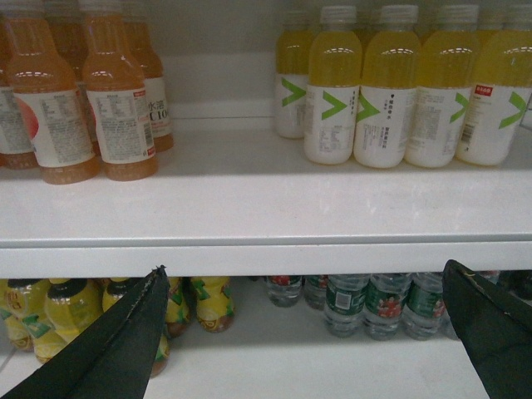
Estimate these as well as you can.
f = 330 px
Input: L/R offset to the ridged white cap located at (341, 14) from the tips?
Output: Right: 6.9cm
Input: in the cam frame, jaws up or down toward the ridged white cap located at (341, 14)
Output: Up
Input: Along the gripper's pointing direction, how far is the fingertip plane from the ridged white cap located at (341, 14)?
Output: 35.7cm
